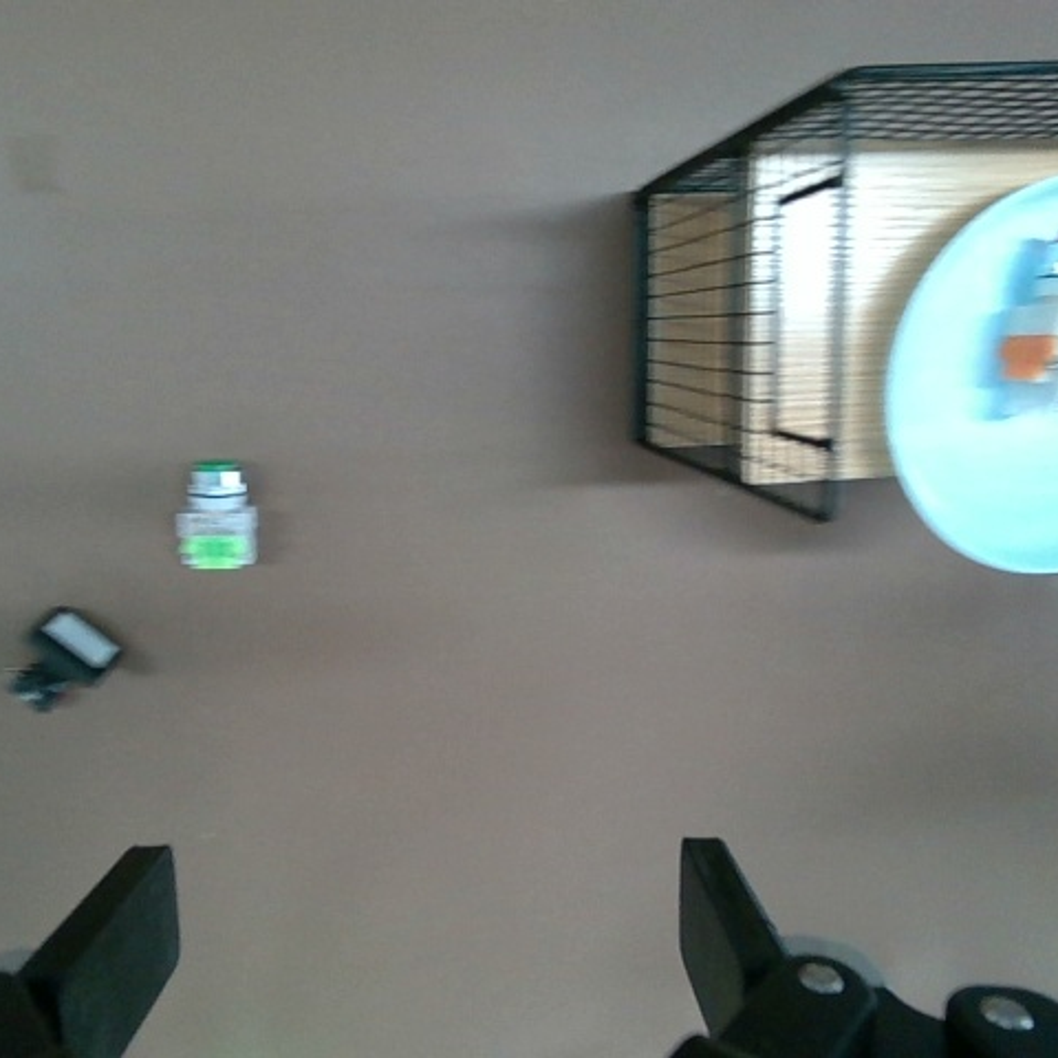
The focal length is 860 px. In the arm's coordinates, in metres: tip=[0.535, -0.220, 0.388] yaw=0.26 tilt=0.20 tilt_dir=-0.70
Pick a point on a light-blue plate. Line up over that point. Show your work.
Light-blue plate: at (1041, 490)
Spot straight below the gripper: (400, 486)
Offset right in the picture: about 0.316 m
Offset up in the picture: about 0.016 m
Picture right, in the arm's axes = (cos(yaw), sin(yaw)) = (cos(0.26), sin(0.26)) = (0.966, 0.257)
Picture up, in the arm's axes = (-sin(yaw), cos(yaw)) = (-0.257, 0.966)
Move = offset right * picture right + offset up * picture up = 0.316 * (0.966, 0.257) + 0.016 * (-0.257, 0.966) = (0.301, 0.097) m
Target = tip + move = (0.535, -0.220) + (0.301, 0.097) = (0.836, -0.123) m
Distance to move = sqrt(0.301^2 + 0.097^2) = 0.316 m
Lined up before moving (within 0.02 m)? 0.316 >= 0.02, so no
